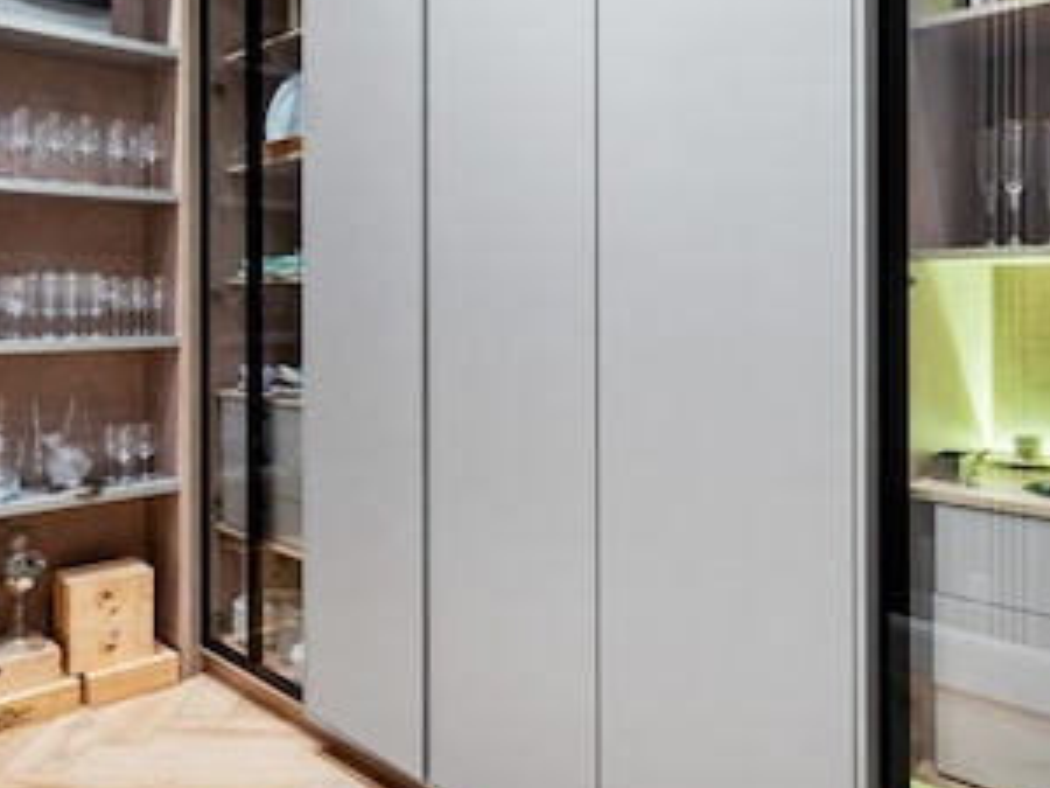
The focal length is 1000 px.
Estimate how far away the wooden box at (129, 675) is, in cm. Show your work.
Opposite edges: (81, 695), (180, 660)
Physical size ≈ 31.4 cm
Size in pixels = √((180 - 81)² + (695 - 660)²) = 105 px
Depth = focal length × physical size / size in pixels = 1000 × 31.4 / 105 = 299.0 cm
